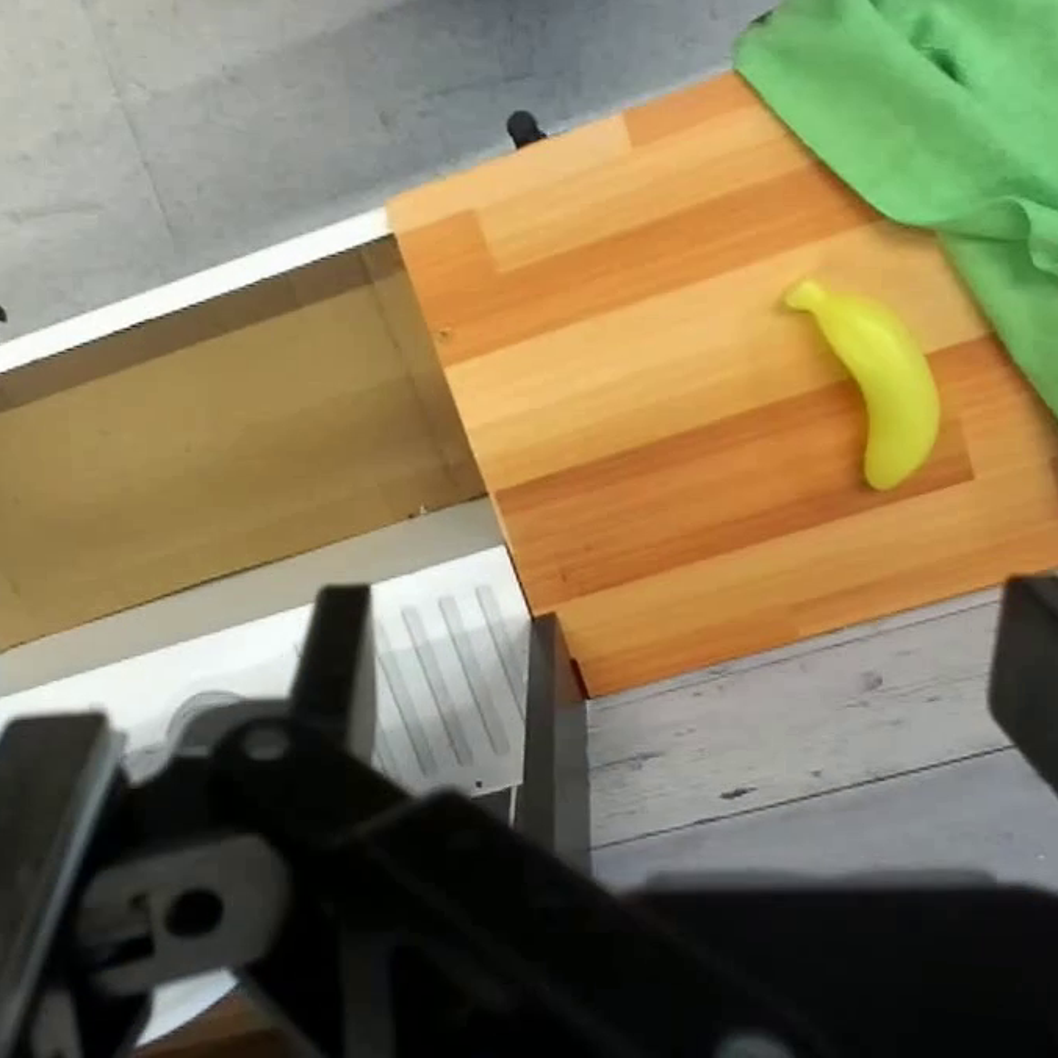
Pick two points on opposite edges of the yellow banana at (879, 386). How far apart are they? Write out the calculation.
Actual size ≈ 8.4 cm
Edges: (835, 290), (918, 469)
Apparent size = √((918 - 835)² + (469 - 290)²) = 197 px
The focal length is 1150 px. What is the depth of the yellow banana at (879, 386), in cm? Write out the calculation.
Distance from the camera = focal length · actual size / apparent size = 1150 · 8.4 / 197 = 49.0 cm
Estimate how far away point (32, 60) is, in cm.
103.5
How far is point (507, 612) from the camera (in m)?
0.536
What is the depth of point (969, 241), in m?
0.448
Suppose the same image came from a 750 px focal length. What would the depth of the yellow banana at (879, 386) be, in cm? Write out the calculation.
Distance from the camera = focal length · actual size / apparent size = 750 · 8.4 / 197 = 32.0 cm
